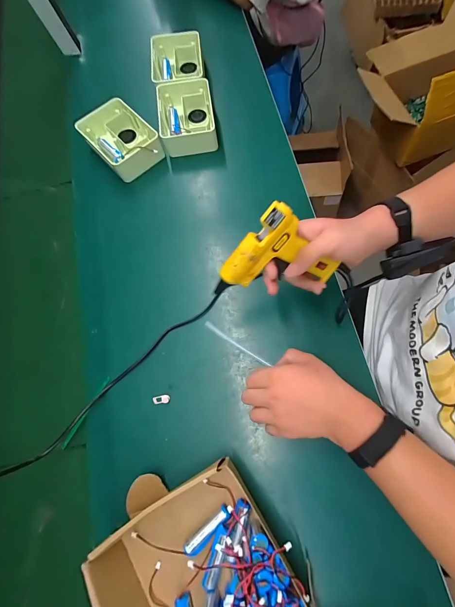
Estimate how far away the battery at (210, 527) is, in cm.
37.2
